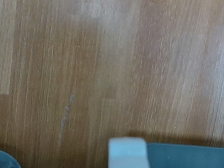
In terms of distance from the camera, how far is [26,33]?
0.654 feet

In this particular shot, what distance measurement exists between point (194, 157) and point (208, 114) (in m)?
0.037

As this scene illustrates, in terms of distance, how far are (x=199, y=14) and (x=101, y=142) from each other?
0.376ft

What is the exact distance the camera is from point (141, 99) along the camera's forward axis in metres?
0.222

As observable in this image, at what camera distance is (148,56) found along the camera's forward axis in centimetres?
21.8

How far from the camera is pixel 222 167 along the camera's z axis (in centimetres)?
22.2

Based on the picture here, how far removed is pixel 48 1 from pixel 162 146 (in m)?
0.123

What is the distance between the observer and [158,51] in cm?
21.9

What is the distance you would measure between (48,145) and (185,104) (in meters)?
0.105

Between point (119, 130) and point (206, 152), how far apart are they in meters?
0.063

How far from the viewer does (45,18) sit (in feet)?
0.657

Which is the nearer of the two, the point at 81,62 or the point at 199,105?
the point at 81,62

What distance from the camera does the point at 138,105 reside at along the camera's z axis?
8.76 inches

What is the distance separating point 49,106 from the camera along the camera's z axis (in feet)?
0.689

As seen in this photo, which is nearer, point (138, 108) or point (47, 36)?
point (47, 36)

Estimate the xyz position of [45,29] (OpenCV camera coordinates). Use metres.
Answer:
(-0.044, -0.036, 0.201)

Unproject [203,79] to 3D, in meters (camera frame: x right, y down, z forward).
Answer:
(0.067, -0.003, 0.229)

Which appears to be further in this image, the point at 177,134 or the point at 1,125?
the point at 177,134

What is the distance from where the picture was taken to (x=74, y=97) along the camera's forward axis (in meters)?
0.212

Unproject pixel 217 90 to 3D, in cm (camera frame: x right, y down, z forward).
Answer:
(7.9, 0.5, 23.3)

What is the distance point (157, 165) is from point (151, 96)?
0.160ft
